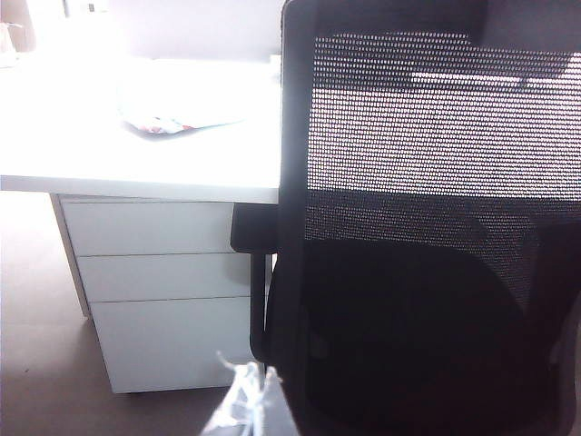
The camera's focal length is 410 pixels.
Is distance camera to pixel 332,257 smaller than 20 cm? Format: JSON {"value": false}
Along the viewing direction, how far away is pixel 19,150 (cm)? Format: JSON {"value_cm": 62}
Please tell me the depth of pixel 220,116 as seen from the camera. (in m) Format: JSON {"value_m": 0.72}
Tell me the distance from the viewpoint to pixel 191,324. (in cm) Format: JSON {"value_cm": 98}
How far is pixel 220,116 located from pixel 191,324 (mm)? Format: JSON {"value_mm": 517}
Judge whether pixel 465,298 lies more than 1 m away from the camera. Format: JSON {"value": false}
